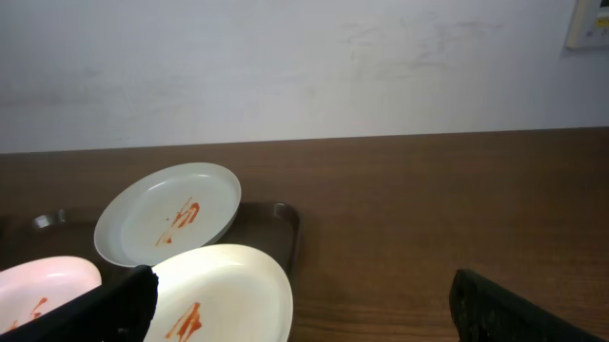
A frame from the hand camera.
I need the distance from the fingertips to the plate near [167, 217]. Answer: 367 mm
